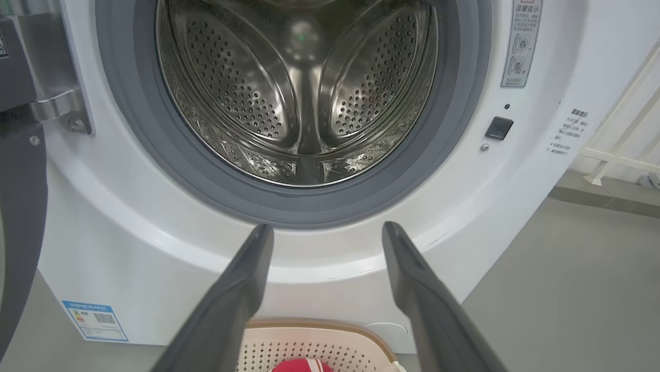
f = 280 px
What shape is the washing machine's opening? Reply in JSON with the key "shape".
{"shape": "round"}

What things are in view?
An open front-loading washing machine, a light-coloured basket with something red in it, and two dark gripper fingers are in view.

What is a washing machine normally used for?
It is normally used for washing clothes and other laundry.

Can you tell how far the surface at (354, 352) is from the camera, in millimeters? Reply in plain English.
The surface at (354, 352) sits about 438 millimeters away.

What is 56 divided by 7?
56 divided by 7 is 8.

